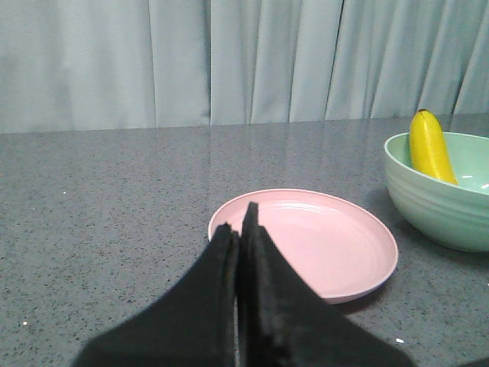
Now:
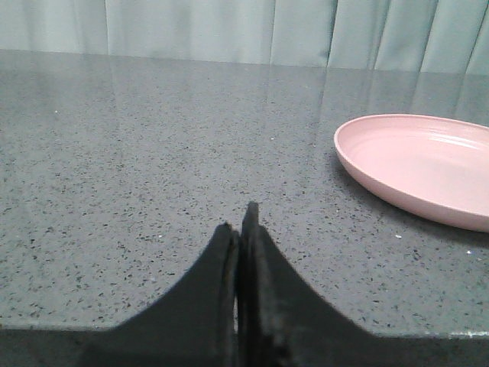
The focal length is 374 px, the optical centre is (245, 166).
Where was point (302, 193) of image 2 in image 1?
hidden
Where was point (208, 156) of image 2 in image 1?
[95, 260]
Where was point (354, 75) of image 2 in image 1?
[234, 133]
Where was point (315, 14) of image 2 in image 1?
[193, 80]
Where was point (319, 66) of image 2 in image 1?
[203, 125]
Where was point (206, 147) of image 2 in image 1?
[93, 249]
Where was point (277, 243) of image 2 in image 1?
hidden
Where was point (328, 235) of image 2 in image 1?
hidden
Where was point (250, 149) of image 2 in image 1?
[136, 244]
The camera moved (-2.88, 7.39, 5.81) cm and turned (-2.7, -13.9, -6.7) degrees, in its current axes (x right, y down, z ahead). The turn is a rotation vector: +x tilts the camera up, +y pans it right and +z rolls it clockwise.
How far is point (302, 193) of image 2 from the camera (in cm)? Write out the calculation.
Match in image 1: hidden, so can't triangulate
Depth ≈ 30.0 cm
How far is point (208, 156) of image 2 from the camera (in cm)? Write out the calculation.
Match in image 1: (95, 260)
Lens distortion: small
Corrected for the turn = (95, 260) rotated by (2.7, 13.9, 6.7) degrees = (185, 224)
Disparity in y = 224 − 156 = 68 px
Pixels from centre = 224 − 166 = 58 px
Depth = (focal length × move down − pixels from centre × move ahead) / disparity = (374 × 7.39 − 58 × 5.81) / 68 = (2763.86 − 336.98) / 68 = 2426.88 / 68 = 35.7 cm
